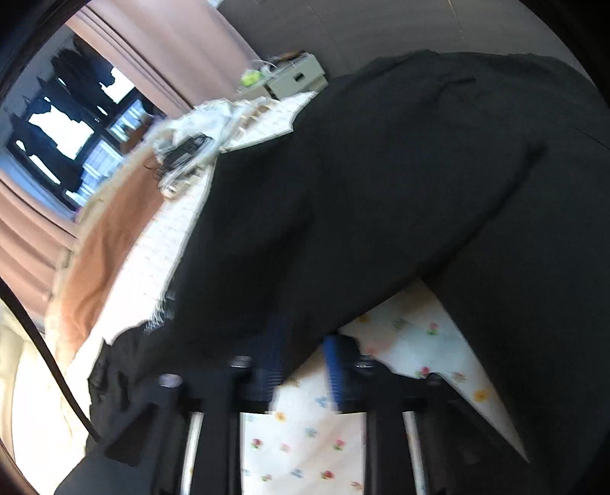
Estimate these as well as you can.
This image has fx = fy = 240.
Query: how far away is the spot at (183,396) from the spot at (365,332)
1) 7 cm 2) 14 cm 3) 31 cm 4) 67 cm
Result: 2)
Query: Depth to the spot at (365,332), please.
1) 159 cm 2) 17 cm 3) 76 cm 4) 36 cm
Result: 2)
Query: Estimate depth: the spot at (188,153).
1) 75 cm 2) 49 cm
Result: 2)
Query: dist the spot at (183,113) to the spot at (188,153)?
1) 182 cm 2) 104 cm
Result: 2)
